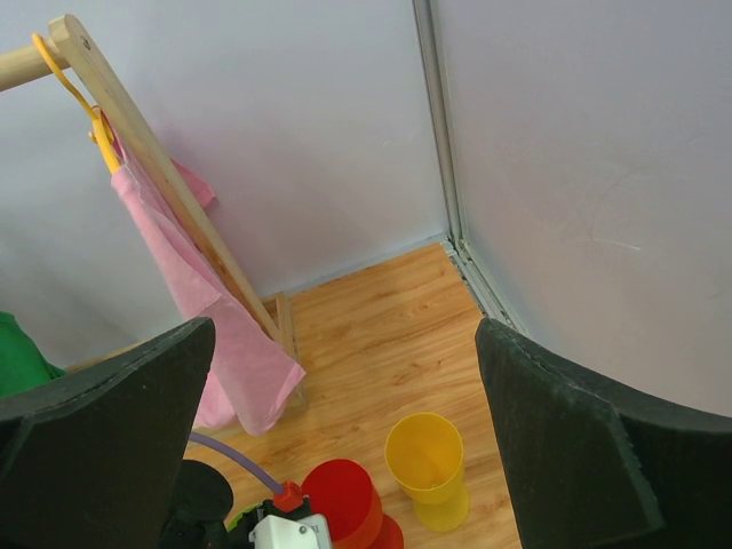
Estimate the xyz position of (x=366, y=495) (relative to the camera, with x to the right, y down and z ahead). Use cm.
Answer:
(0.4, 23.6, 46.6)

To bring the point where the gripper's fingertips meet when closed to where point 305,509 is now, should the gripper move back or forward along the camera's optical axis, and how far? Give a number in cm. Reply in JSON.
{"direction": "forward", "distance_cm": 21.5}

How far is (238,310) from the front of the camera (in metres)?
0.451

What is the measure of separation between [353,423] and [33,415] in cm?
65.7

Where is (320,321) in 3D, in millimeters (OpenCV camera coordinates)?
(-80, 97, 856)

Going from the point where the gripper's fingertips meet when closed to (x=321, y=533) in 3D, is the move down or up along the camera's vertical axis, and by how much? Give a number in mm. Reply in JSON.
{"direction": "down", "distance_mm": 189}

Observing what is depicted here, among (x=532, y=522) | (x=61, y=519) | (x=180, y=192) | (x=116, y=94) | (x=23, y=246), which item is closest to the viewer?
(x=61, y=519)

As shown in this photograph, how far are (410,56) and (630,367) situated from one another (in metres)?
0.546

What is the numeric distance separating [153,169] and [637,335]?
0.540 metres

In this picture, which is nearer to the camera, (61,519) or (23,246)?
(61,519)

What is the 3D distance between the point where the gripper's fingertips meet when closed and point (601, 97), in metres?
0.331

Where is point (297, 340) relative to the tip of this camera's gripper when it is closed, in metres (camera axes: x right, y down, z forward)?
(-0.115, 0.110, 0.689)

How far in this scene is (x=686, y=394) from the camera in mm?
385

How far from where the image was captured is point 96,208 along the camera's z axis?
2.457 ft

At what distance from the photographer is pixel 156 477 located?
11.0 cm

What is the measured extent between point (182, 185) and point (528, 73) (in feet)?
1.381

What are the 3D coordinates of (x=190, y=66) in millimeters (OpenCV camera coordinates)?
(-252, -300, 647)

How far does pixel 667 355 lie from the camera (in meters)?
0.393

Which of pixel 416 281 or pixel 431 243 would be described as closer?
pixel 416 281

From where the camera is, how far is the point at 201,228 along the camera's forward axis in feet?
1.882

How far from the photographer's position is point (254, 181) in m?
0.785

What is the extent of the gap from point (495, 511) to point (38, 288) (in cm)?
86.3

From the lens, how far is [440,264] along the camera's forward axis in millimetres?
880

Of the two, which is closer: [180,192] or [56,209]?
[180,192]

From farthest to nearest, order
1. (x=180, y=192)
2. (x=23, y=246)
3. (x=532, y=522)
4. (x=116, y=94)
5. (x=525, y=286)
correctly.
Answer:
(x=23, y=246) → (x=525, y=286) → (x=180, y=192) → (x=116, y=94) → (x=532, y=522)

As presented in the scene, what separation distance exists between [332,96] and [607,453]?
72.6 cm

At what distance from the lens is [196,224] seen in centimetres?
56.2
